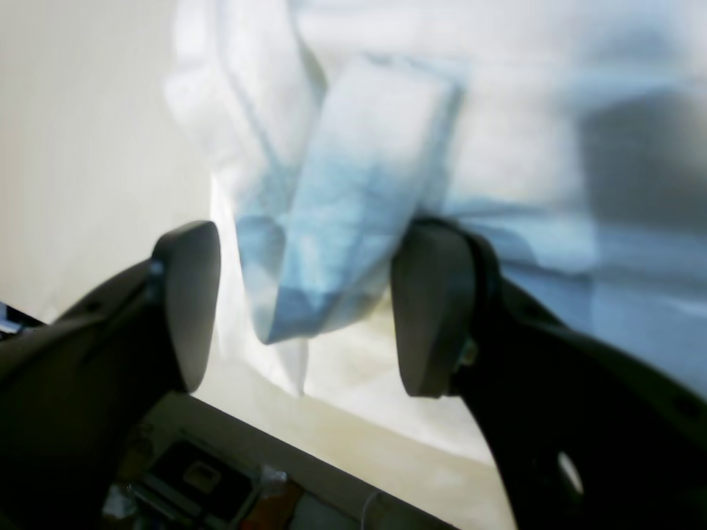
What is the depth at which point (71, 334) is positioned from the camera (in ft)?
0.204

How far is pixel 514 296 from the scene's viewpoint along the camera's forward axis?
0.081 m

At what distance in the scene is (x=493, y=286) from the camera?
8.0 cm

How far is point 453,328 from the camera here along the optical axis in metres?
0.082

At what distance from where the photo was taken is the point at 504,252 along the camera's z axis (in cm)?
12.8
